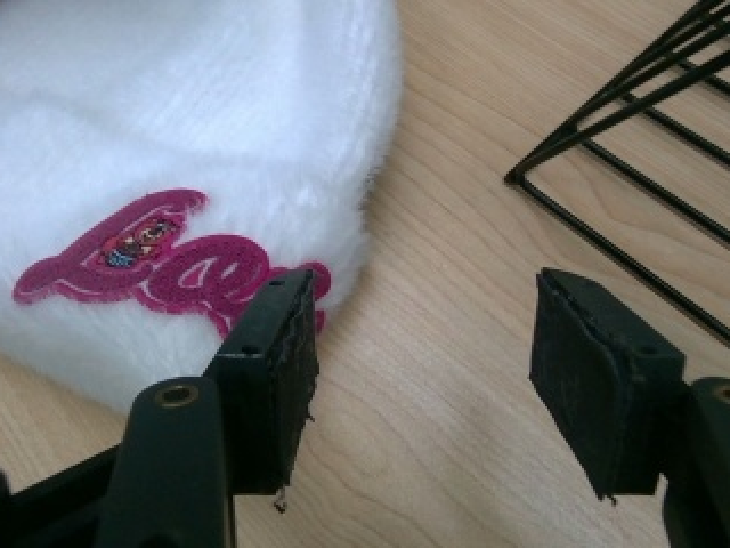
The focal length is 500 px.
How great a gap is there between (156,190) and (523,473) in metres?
0.145

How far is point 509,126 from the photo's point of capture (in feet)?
0.644

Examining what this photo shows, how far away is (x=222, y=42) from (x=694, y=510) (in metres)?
0.213

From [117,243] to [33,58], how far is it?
131 mm

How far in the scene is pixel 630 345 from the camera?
0.072m

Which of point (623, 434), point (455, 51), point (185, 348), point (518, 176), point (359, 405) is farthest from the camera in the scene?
point (455, 51)

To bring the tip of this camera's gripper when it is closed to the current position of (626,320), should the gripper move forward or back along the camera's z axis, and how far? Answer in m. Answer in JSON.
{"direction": "back", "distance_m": 0.032}

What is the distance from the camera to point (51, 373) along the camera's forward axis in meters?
0.159

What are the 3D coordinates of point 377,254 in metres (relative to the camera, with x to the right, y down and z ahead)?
(0.005, -0.007, 0.175)

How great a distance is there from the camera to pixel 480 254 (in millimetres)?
172

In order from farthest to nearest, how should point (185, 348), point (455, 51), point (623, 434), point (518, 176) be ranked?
point (455, 51), point (518, 176), point (185, 348), point (623, 434)

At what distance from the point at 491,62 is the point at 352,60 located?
0.248 feet

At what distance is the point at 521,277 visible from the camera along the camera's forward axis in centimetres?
16.8

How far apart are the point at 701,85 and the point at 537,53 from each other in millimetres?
68

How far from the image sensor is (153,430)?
62mm

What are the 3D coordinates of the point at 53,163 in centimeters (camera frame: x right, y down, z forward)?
(-11.1, -4.0, 18.1)

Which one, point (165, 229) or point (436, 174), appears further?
point (436, 174)

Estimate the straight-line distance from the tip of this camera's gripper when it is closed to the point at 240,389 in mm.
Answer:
52

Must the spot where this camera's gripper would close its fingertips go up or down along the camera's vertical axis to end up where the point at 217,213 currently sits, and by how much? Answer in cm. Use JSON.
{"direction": "up", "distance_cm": 2.5}

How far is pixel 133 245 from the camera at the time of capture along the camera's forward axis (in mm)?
156

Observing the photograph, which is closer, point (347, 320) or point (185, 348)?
point (185, 348)

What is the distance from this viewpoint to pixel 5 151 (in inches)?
7.32

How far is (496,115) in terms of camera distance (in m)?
0.199

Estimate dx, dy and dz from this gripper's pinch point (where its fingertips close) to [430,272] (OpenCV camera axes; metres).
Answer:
(0.009, -0.007, 0.059)

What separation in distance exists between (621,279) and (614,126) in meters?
0.067

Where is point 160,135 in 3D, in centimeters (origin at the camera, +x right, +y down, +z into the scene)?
(-7.6, -5.1, 18.7)

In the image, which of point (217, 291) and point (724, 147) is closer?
point (217, 291)
